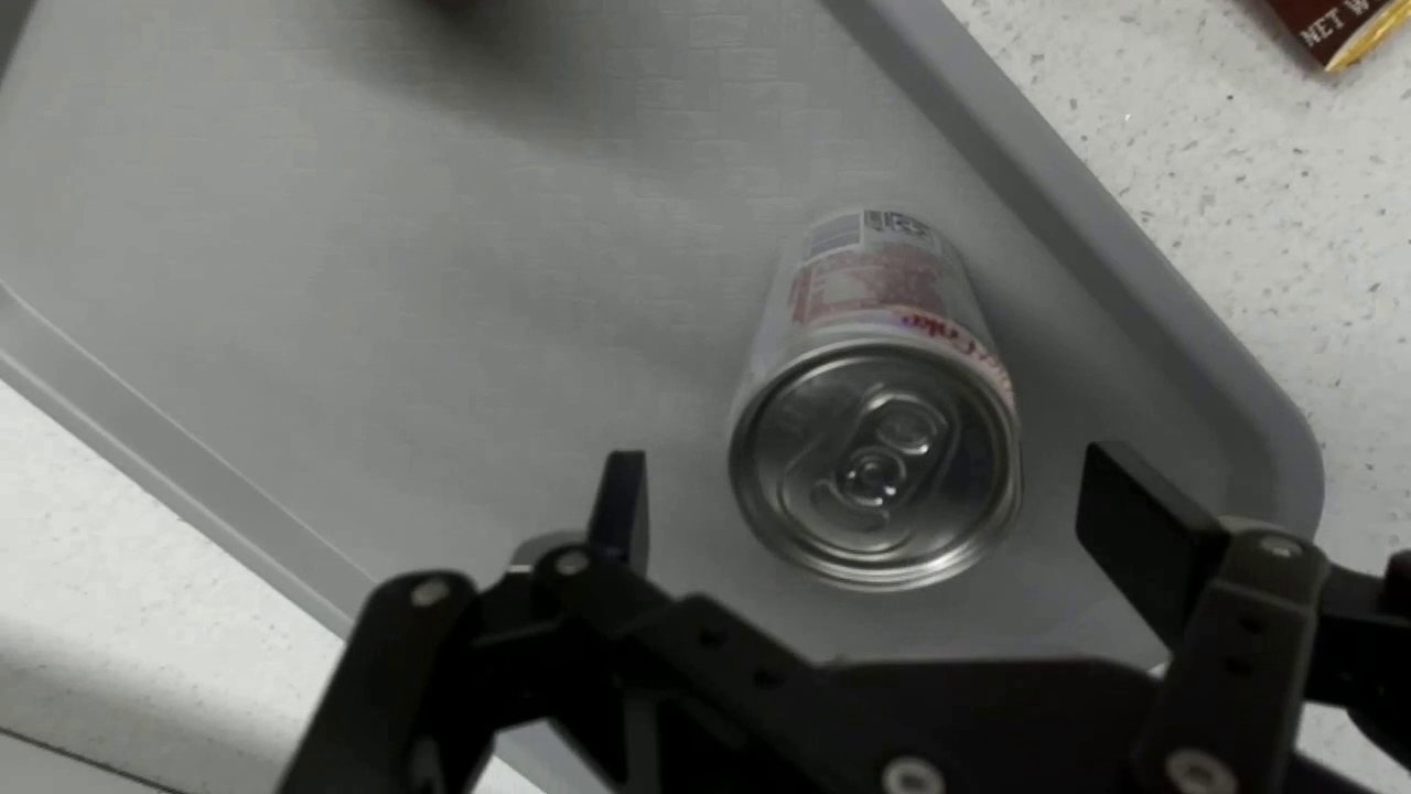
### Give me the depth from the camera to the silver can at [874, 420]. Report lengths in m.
~0.139 metres

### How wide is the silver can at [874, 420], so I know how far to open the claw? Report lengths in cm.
~4.7 centimetres

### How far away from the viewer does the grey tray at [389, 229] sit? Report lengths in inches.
~9.7 inches

